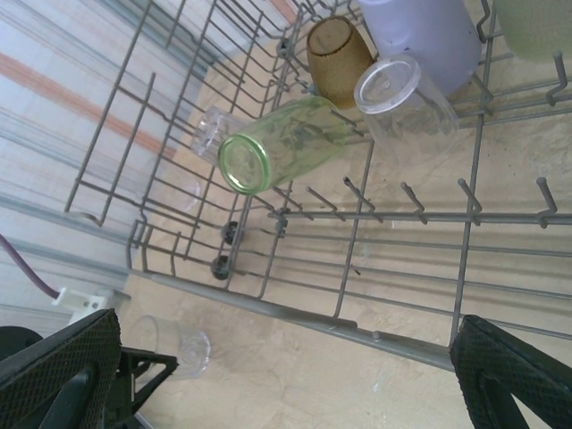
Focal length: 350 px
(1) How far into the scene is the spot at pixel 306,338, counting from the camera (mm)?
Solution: About 397 mm.
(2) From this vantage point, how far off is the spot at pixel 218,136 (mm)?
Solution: The depth is 439 mm.
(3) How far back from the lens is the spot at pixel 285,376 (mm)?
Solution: 396 mm from the camera.
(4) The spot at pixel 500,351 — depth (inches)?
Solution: That's 2.9 in.
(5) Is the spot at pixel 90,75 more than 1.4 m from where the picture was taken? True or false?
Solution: false
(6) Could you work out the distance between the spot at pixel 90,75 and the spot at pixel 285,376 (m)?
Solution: The distance is about 0.698 m.
